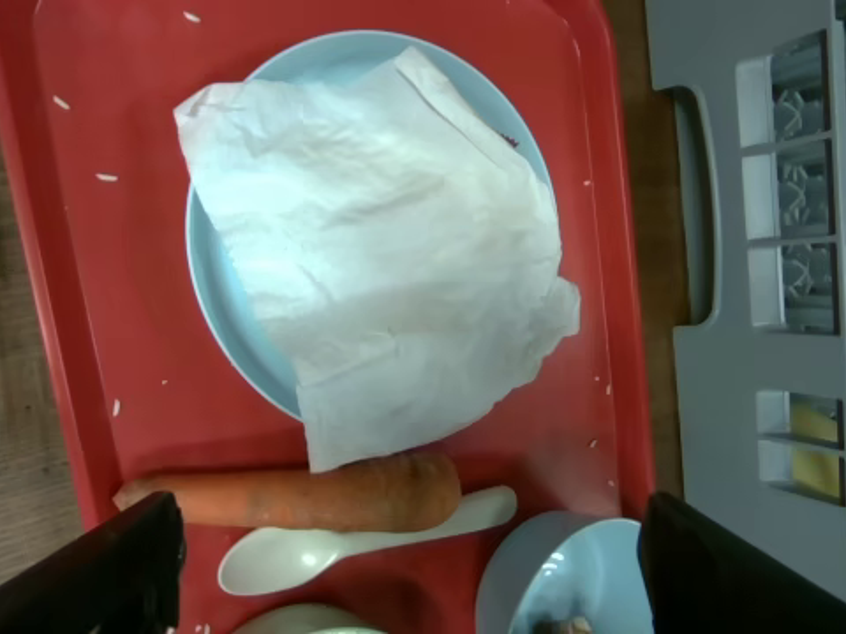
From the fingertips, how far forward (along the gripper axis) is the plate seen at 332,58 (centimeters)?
19.4 centimeters
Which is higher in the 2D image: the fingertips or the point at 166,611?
the fingertips
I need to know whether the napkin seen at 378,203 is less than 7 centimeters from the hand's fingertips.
no
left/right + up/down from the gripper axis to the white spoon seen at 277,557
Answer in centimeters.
left: 6.1 centimeters; down: 13.3 centimeters
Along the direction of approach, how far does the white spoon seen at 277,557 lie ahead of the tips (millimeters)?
109 millimeters
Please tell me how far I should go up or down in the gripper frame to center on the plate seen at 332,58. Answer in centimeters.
up: 6.5 centimeters
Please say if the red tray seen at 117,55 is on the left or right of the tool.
left
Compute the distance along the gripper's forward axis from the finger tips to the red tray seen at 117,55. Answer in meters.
0.177 meters
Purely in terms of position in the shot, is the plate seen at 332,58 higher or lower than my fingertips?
higher
